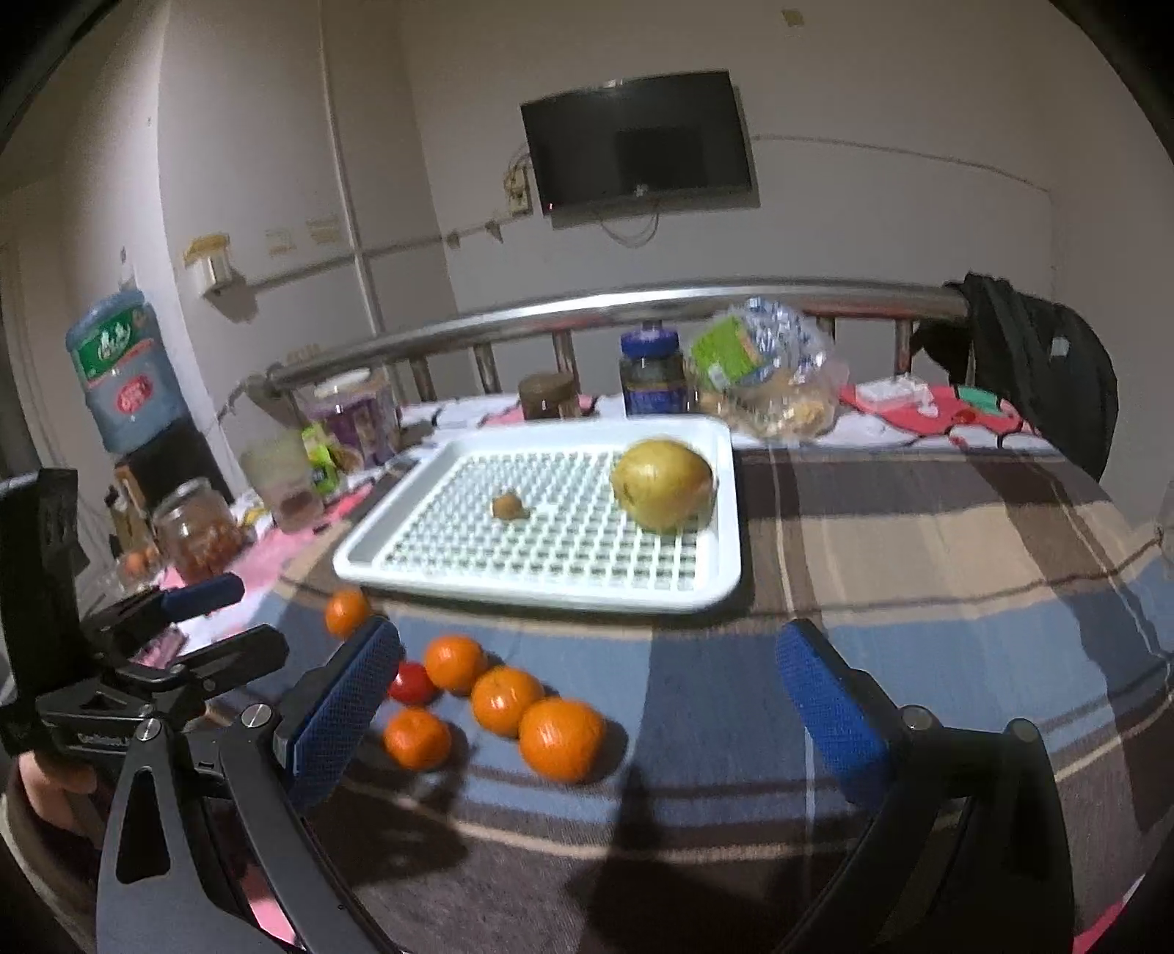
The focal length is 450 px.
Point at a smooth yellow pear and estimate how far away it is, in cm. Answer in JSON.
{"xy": [662, 481], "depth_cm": 30.2}
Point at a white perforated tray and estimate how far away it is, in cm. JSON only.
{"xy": [434, 538], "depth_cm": 39.1}
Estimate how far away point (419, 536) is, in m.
0.396
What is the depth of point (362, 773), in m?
0.204
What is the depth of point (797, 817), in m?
0.152
